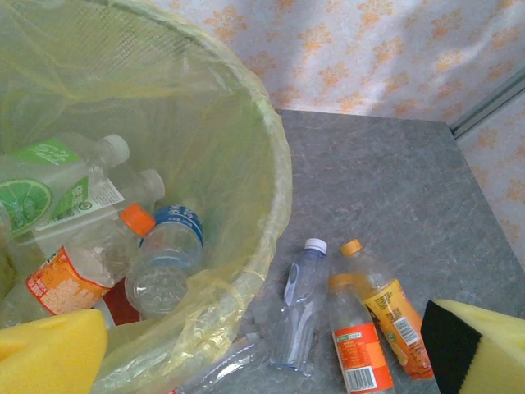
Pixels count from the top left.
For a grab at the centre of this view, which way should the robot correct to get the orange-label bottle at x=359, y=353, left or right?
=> right
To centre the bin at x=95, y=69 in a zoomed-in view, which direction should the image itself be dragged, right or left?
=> right
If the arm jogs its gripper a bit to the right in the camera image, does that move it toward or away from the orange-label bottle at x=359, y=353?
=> toward
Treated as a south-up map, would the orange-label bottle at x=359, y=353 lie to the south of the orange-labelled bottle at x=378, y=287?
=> no
